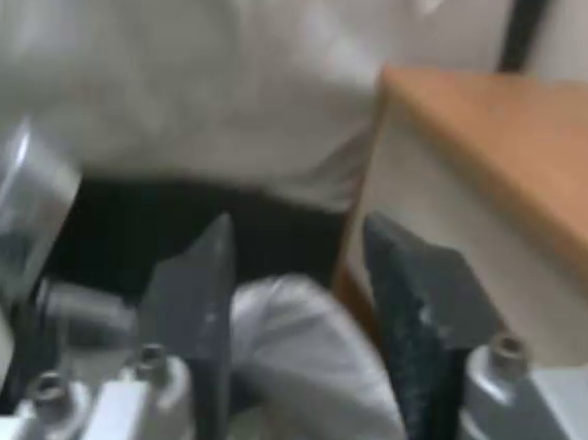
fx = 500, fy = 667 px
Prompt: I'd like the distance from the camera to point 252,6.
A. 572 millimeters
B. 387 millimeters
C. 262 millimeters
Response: B. 387 millimeters

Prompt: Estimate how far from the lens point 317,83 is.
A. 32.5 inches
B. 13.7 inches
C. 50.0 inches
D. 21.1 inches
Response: D. 21.1 inches

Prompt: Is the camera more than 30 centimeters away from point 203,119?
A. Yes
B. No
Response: A. Yes

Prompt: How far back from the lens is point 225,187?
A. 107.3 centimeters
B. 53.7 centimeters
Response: B. 53.7 centimeters

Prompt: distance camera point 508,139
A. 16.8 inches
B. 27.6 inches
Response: A. 16.8 inches

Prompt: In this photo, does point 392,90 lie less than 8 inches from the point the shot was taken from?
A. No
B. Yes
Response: A. No

